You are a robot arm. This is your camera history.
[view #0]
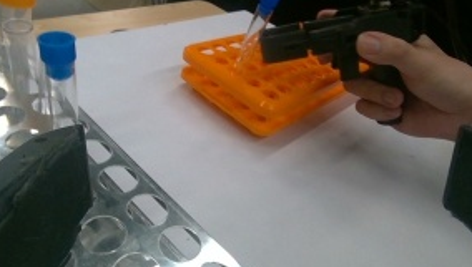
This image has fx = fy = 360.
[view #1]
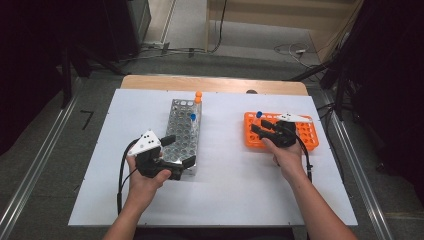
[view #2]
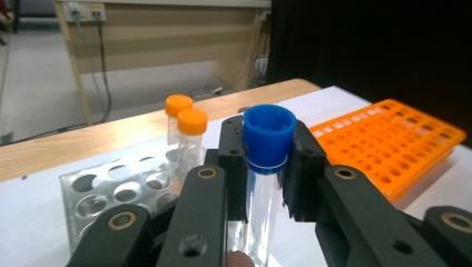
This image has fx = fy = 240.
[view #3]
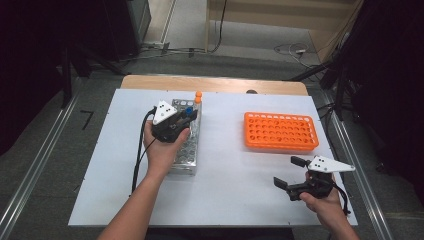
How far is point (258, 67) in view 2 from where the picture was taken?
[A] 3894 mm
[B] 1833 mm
[B] 1833 mm
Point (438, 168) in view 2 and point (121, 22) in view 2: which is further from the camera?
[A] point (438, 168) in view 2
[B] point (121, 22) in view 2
[B] point (121, 22) in view 2
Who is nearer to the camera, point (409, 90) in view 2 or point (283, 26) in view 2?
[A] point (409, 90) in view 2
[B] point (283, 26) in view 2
[A] point (409, 90) in view 2
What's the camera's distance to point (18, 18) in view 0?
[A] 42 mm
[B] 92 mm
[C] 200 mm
[C] 200 mm
